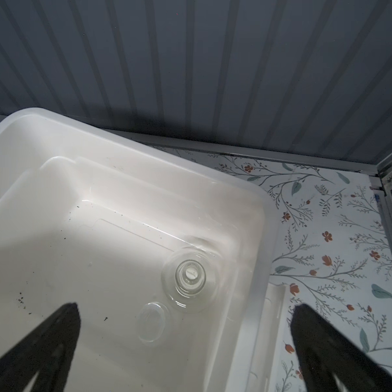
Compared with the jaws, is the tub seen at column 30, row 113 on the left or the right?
left

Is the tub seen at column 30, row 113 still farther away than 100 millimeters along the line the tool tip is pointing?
Yes

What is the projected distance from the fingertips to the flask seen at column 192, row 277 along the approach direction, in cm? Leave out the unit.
18.6

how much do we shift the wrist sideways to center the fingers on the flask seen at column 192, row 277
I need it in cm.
1.2 to the right

